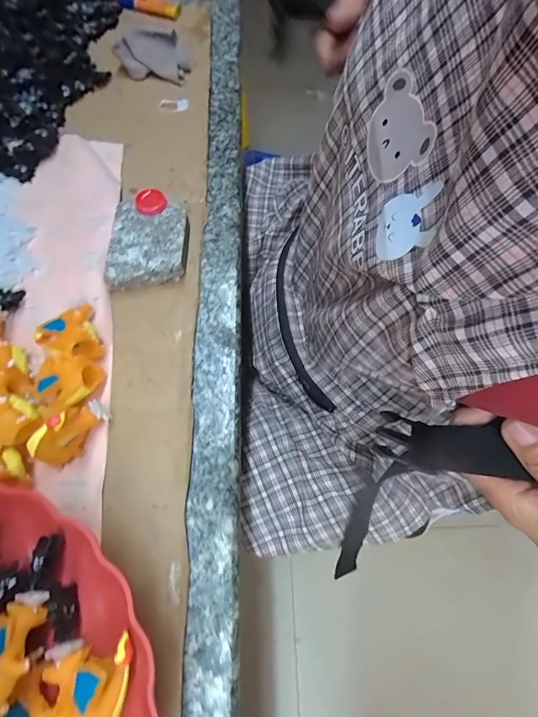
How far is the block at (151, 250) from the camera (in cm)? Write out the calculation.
Opposite edges: (127, 197), (127, 289)
Physical size ~ 7.9 cm
Size in the image = 289 - 197 = 92 px
Focal length ~ 350 px
Depth = focal length * physical size / size in the image = 350 * 7.9 / 92 = 30.1 cm
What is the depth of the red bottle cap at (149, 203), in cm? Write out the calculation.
Opposite edges: (134, 201), (167, 201)
Physical size ~ 2.9 cm
Size in the image = 167 - 134 = 33 px
Depth = focal length * physical size / size in the image = 350 * 2.9 / 33 = 30.8 cm
